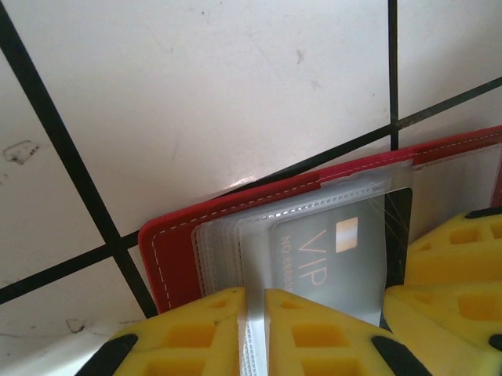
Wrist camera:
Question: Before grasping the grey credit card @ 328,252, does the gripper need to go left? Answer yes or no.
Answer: No

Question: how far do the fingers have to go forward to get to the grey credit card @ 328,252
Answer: 1.1 cm

